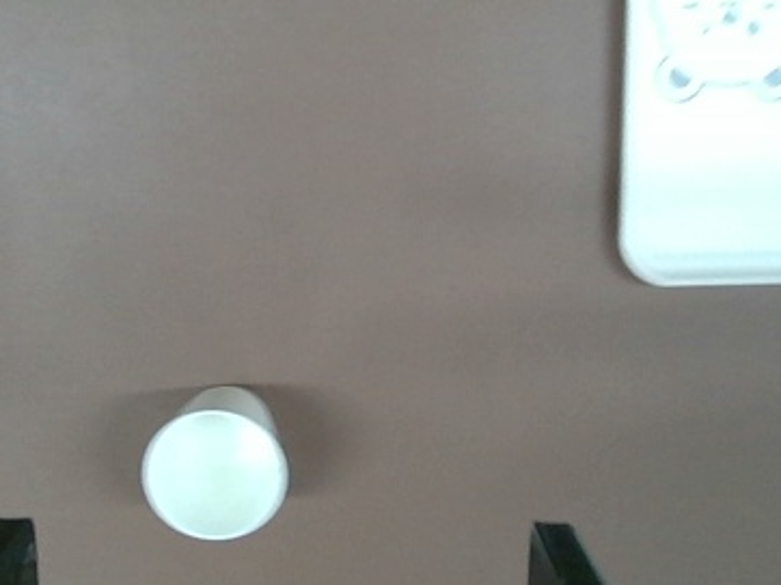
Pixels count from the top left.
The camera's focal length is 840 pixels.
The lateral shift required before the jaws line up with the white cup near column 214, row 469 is 0.06 m to the left.
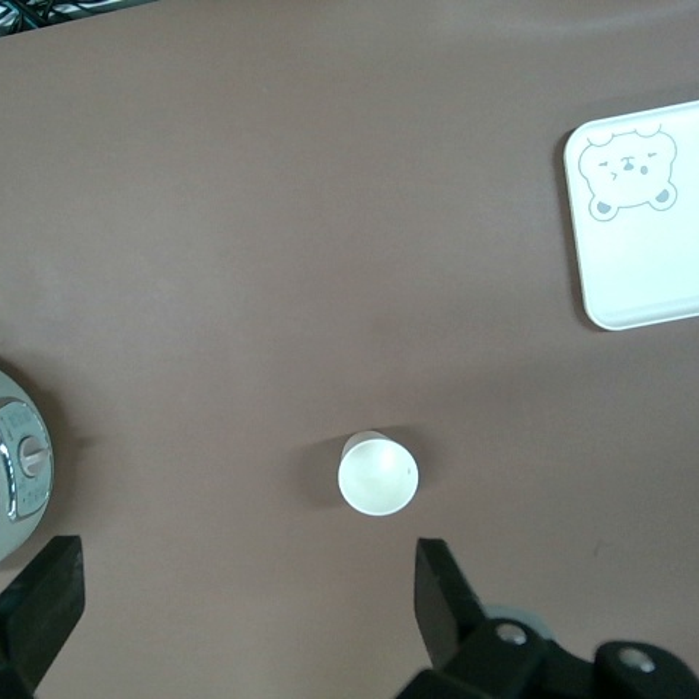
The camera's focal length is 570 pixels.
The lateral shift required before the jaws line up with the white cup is 0.10 m to the right.
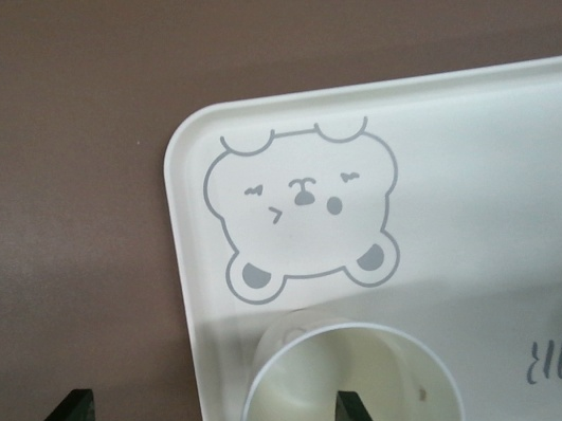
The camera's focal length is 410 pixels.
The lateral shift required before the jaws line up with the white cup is 0.05 m to the right.
